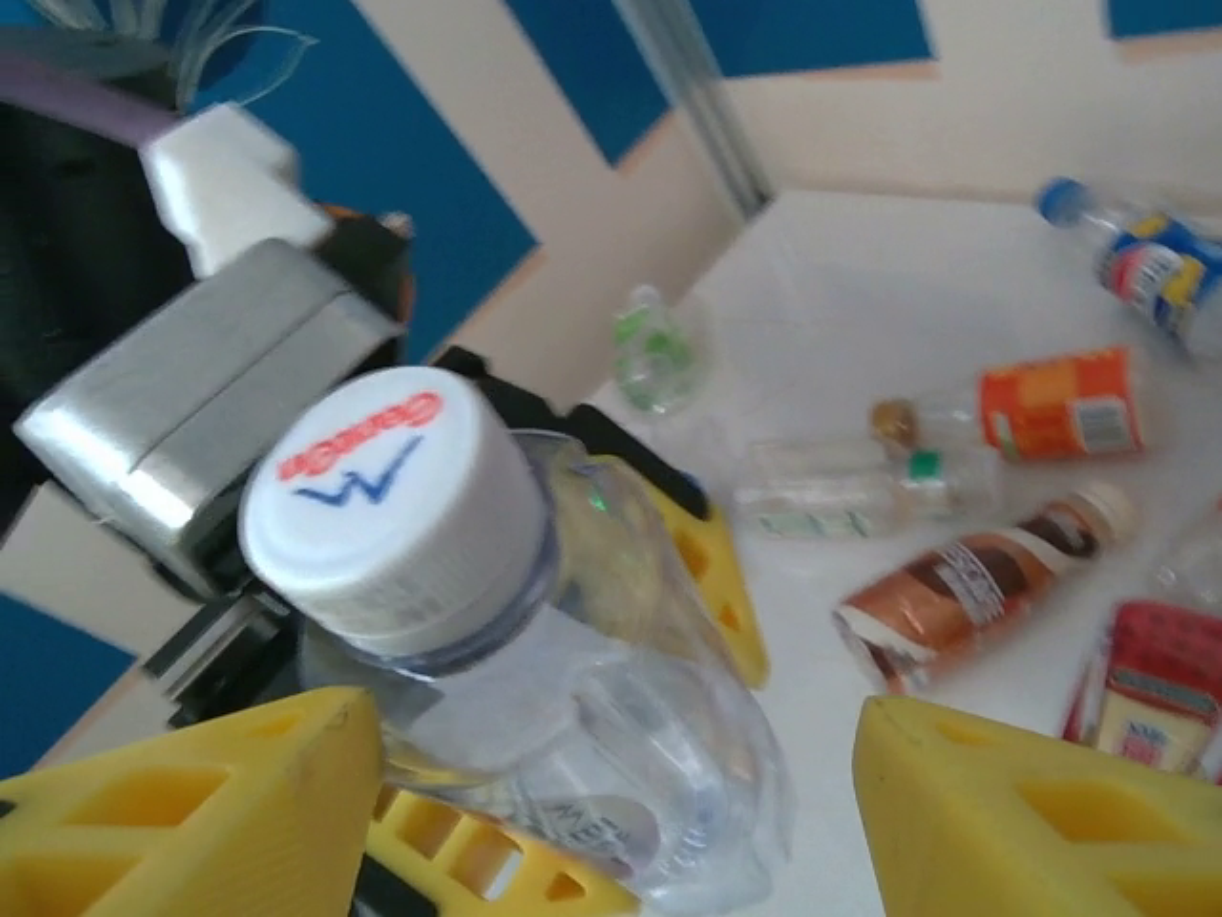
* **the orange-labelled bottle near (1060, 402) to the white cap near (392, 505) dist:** 0.436 metres
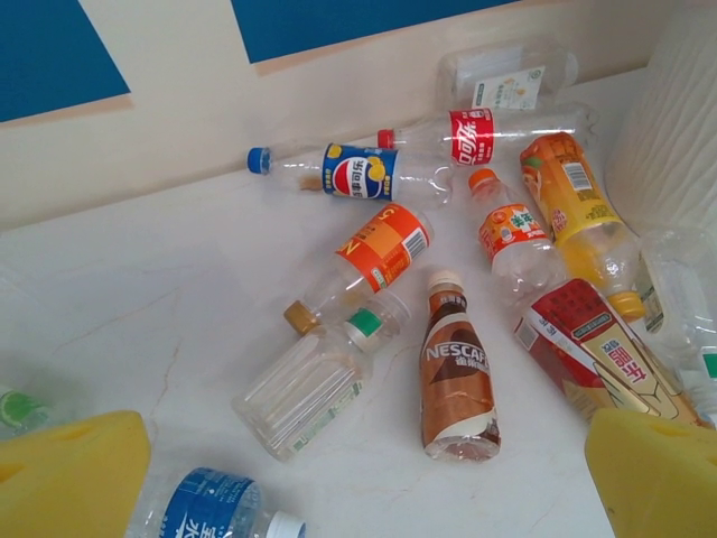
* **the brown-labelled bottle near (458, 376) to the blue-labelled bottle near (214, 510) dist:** 0.191 metres
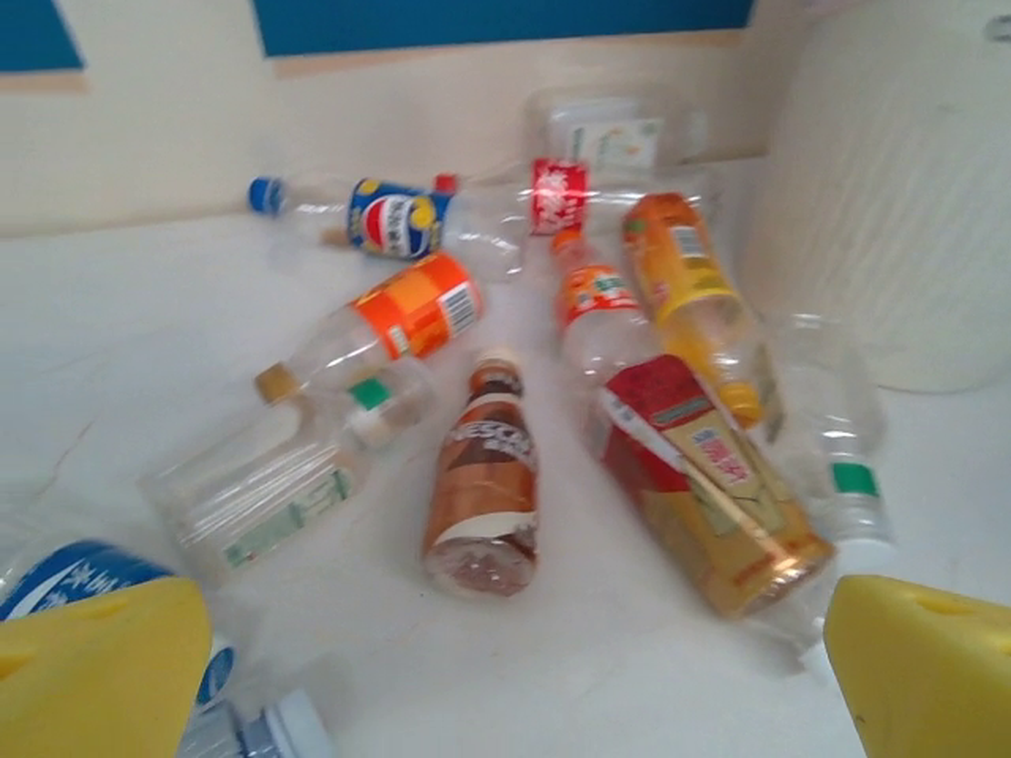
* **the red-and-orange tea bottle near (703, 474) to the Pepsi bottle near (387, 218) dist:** 0.301 metres
